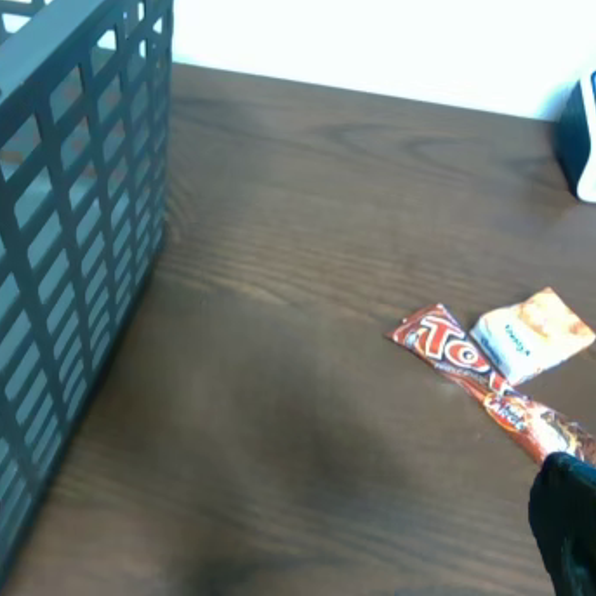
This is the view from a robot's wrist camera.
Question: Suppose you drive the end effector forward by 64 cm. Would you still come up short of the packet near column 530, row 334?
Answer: no

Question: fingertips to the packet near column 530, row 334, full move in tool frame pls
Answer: Go 19.6 cm right, 13.9 cm down and 27.8 cm forward.

